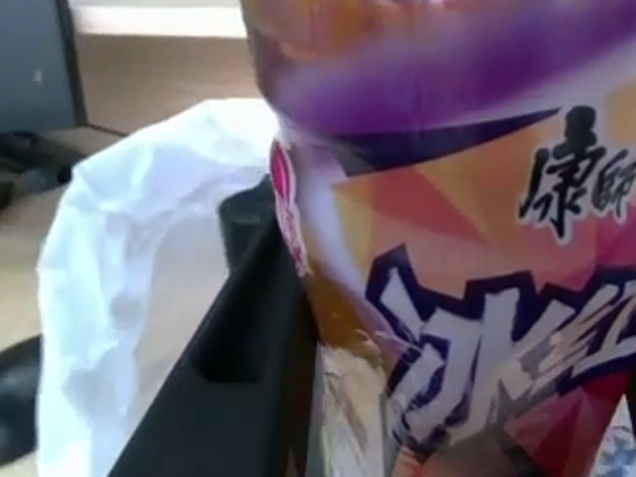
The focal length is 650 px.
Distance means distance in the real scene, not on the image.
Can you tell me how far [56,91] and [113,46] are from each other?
11.2 centimetres

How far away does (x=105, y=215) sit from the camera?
27.8cm

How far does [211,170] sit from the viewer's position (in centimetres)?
29.1

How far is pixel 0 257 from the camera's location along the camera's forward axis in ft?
1.616

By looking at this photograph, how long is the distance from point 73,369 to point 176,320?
43mm

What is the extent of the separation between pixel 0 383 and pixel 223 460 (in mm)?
292

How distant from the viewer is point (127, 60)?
1.689 feet

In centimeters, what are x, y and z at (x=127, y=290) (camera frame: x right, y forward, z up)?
(-7.6, 27.6, -2.1)

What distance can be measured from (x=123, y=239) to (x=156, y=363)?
2.07 inches

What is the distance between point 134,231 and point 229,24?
0.552 feet

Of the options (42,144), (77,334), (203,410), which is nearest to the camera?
(203,410)

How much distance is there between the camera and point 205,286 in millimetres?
288

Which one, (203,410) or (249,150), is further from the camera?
(249,150)

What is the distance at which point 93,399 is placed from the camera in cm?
26.1

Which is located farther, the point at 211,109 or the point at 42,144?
the point at 42,144

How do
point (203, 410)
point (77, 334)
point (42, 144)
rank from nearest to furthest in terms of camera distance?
point (203, 410), point (77, 334), point (42, 144)

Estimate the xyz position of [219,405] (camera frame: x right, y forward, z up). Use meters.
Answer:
(-0.011, 0.079, -0.019)

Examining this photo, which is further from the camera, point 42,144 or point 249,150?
point 42,144

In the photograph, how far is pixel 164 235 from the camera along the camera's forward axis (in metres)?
0.286

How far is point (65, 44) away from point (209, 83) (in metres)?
0.110

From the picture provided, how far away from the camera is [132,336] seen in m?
0.274

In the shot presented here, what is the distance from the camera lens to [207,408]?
3.09 inches

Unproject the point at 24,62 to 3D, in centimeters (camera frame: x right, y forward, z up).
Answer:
(-17.4, 41.3, 10.6)
